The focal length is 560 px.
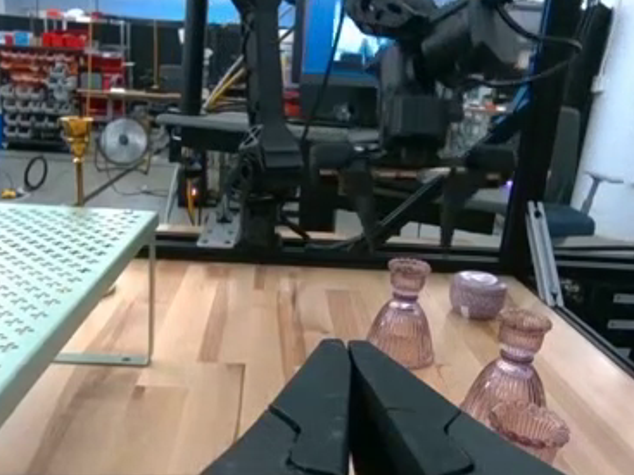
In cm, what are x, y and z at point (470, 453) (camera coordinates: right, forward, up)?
(1.7, 6.3, -2.5)

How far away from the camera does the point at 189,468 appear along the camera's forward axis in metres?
0.30

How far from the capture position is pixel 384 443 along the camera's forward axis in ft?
0.25

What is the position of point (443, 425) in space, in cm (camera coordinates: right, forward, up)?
(1.6, 7.0, -2.4)

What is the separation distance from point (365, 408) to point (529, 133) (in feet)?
2.24

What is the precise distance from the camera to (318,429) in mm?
68

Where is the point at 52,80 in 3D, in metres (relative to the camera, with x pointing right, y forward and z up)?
(-1.743, 3.657, 1.033)

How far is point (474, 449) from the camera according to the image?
64 mm

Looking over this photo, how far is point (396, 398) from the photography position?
0.08 meters

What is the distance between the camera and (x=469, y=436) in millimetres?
68

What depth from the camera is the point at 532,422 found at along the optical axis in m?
0.29

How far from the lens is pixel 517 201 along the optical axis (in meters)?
0.72

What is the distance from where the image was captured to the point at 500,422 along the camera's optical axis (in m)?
0.29

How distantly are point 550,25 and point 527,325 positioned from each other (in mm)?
487
